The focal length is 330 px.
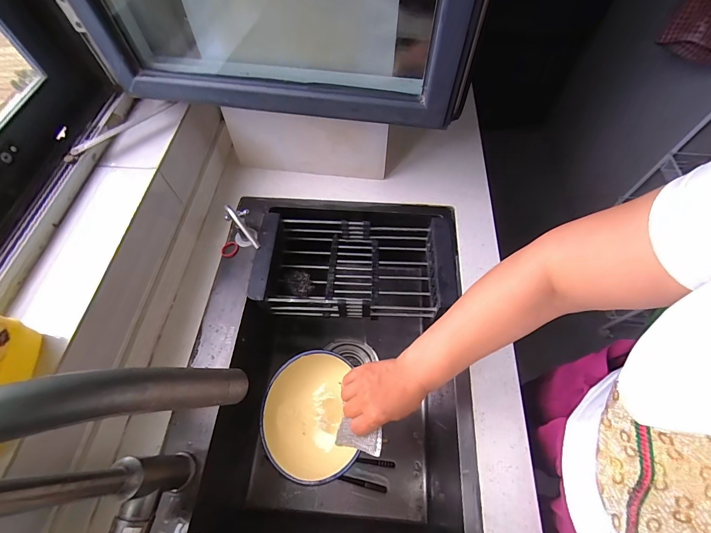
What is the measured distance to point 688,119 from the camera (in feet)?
4.992

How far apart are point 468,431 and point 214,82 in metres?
0.670

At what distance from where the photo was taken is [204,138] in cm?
73.4

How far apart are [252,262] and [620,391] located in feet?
1.858

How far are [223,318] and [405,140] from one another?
21.32 inches

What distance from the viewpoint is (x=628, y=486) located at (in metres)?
0.236

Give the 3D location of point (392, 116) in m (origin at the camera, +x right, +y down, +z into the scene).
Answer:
(0.059, -0.240, 0.535)

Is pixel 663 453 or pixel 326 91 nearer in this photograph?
pixel 663 453

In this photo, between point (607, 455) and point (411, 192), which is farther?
point (411, 192)

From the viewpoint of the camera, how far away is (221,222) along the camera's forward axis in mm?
686

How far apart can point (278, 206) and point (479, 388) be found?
1.687ft

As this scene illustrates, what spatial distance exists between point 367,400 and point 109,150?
1.965 feet

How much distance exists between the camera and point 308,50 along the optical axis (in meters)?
0.558

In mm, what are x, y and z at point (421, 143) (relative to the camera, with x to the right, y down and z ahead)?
(150, -280, 760)

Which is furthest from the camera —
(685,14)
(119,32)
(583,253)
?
(685,14)

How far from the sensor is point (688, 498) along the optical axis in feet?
0.684

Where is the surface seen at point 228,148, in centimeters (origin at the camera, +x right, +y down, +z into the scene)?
(-29.0, -26.9, 75.9)

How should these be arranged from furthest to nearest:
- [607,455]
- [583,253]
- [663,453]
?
[583,253]
[607,455]
[663,453]

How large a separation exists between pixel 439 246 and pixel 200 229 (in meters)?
0.489

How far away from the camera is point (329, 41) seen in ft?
1.762

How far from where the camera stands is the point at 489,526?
1.429 feet

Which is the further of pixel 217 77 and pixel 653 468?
pixel 217 77

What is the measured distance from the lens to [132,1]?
51.0 cm
